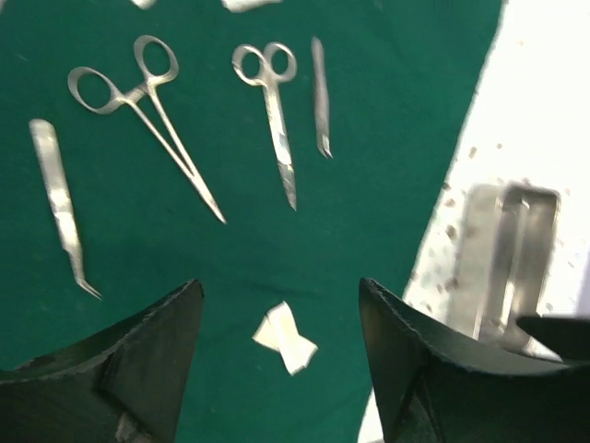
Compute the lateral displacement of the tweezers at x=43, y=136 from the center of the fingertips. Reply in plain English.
Looks like 15.2 centimeters left.
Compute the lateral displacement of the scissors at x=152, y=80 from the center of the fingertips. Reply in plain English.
Looks like 9.4 centimeters left.
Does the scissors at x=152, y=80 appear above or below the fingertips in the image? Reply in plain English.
The scissors at x=152, y=80 appears above the fingertips in the image.
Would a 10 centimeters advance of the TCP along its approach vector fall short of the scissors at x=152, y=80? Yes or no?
Yes.
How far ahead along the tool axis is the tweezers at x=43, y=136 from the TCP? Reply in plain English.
10.9 centimeters forward.
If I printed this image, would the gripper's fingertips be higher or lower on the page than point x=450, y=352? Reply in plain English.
In the image, the gripper's fingertips appear higher than point x=450, y=352.
